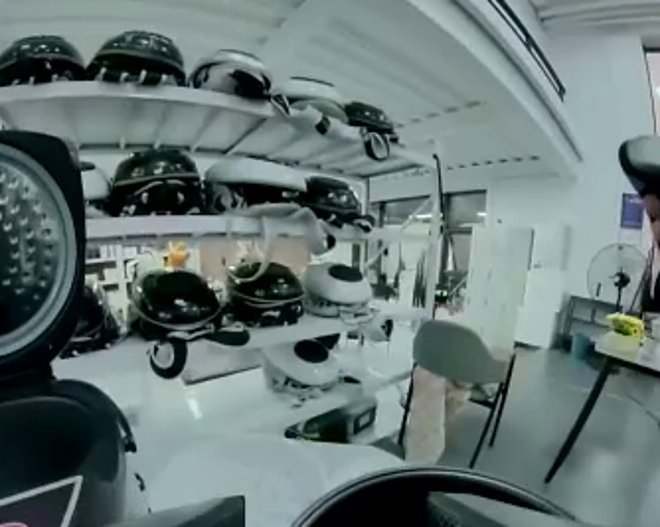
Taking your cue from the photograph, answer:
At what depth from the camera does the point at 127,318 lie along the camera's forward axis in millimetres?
1086

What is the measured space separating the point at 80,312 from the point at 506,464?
2.09 metres

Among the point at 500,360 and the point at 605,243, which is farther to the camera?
the point at 605,243

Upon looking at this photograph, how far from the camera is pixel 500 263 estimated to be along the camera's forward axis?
428.9cm

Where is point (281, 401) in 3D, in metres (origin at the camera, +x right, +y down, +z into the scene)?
(-0.240, 0.653, 1.315)

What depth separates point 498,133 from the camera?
3472mm

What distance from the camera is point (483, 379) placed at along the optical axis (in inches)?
45.44

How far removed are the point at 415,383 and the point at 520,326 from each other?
3371 millimetres

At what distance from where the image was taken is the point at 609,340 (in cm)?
104.3

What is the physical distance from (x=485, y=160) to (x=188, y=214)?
4.89 m

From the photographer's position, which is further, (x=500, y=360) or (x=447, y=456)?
(x=447, y=456)

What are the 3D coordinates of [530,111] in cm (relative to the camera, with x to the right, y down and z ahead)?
(172.8, -146.5, 241.3)

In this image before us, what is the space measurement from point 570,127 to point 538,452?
11.710ft

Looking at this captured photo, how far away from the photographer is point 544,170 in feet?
13.27

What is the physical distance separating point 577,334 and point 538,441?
100.86 inches

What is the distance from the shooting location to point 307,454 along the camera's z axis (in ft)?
1.22

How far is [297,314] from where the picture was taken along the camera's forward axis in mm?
1272

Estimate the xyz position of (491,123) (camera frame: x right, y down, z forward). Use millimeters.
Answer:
(1682, -1599, 3065)

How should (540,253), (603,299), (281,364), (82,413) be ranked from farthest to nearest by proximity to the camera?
(540,253) > (603,299) > (281,364) > (82,413)

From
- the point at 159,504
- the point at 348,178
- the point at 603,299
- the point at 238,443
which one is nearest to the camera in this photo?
the point at 159,504

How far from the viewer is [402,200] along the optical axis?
6.67 metres

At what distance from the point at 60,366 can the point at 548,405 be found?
3.23 meters

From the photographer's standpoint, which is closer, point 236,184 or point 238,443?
point 238,443
